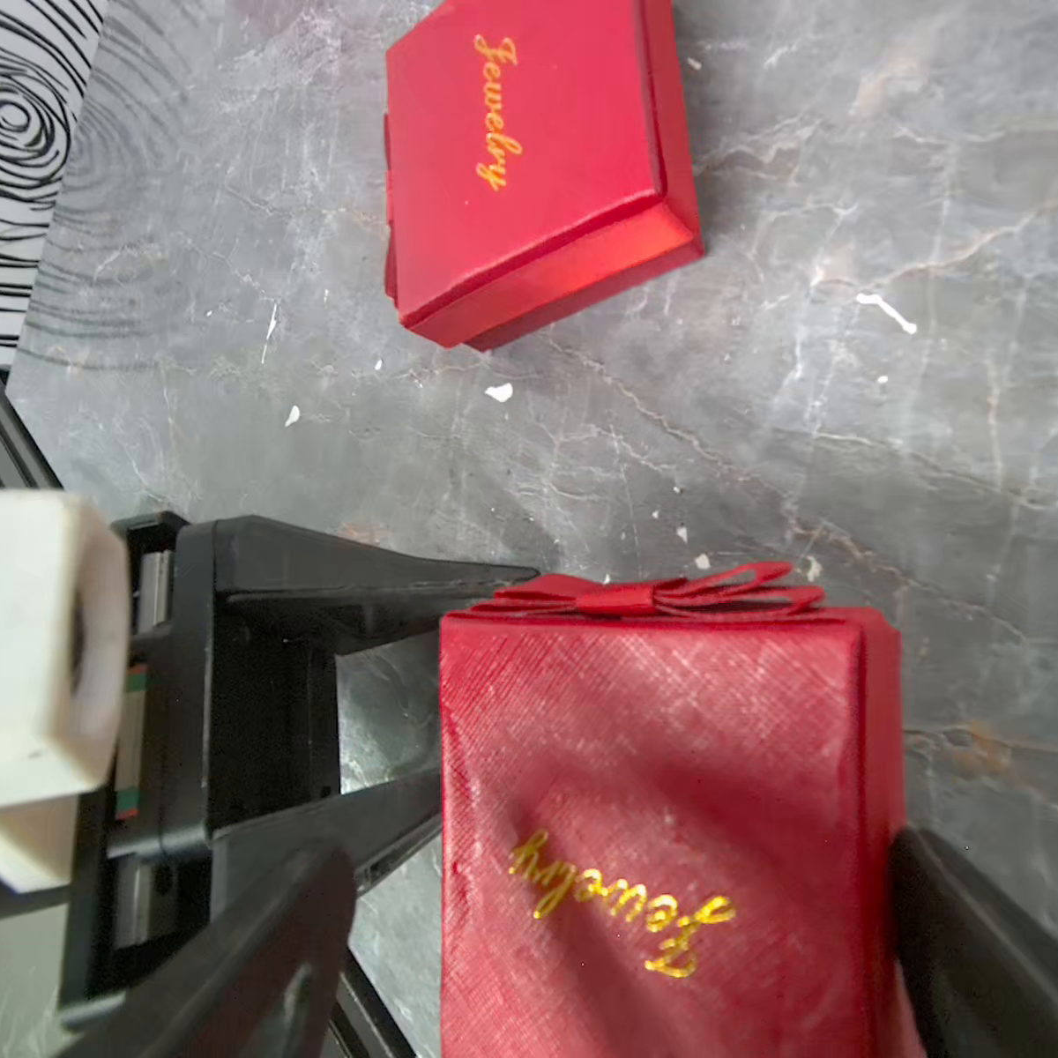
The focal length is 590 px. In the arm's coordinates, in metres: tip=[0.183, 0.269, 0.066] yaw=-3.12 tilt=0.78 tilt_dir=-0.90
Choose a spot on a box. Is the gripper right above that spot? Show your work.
Box: pixel (656, 751)
Going straight down, the gripper lands at: (623, 862)
Error right in the picture ~ 0.006 m
Error up in the picture ~ 0.017 m
Picture right, in the arm's axes = (cos(yaw), sin(yaw)) = (cos(-3.12), sin(-3.12)) = (-1.000, -0.022)
Picture up, in the arm's axes = (-sin(yaw), cos(yaw)) = (0.022, -1.000)
Move = error right * picture right + error up * picture up = 0.006 * (-1.000, -0.022) + 0.017 * (0.022, -1.000) = (-0.006, -0.017) m
Goal = tip + move = (0.183, 0.269) + (-0.006, -0.017) = (0.177, 0.252) m
Distance to move = sqrt((-0.006)**2 + (-0.017)**2) = 0.018 m
Lined up (within 0.02 m)? 0.018 < 0.02, so yes
